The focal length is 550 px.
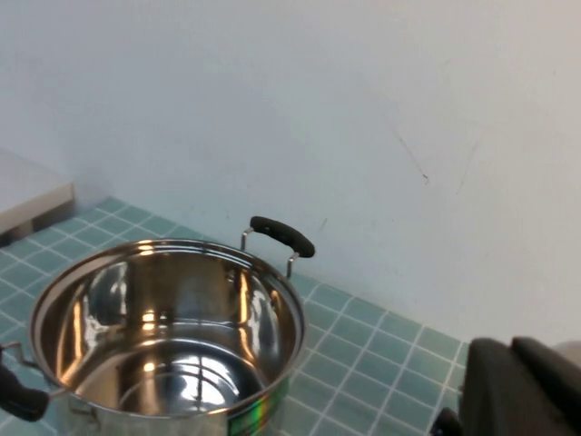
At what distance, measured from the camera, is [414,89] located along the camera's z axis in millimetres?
620

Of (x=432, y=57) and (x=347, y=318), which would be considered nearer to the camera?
(x=432, y=57)

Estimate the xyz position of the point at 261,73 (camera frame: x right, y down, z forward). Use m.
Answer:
(-0.034, -0.196, 0.689)

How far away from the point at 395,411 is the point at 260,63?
43.8cm

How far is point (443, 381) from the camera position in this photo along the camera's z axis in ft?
2.117

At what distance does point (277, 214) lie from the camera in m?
0.779

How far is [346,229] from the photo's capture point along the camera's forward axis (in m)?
0.742

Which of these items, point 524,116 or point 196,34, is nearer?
point 524,116

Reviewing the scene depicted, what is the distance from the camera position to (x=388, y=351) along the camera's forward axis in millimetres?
672

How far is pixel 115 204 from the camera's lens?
848mm

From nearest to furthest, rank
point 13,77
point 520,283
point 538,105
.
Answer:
point 538,105 → point 520,283 → point 13,77

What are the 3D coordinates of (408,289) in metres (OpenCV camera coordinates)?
(0.161, 0.080, 0.743)

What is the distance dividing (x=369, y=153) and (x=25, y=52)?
550mm

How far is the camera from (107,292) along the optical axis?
56.0 cm

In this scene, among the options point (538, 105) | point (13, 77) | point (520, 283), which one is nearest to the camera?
point (538, 105)

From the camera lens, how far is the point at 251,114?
72.3 centimetres

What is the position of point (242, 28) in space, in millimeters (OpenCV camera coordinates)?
(-56, -245, 674)

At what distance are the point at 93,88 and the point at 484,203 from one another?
1.874ft

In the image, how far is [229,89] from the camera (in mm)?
720

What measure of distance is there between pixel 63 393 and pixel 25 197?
1.739ft

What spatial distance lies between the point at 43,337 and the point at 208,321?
0.605 ft

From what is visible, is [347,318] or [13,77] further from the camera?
[13,77]

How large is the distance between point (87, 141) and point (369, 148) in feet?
1.502
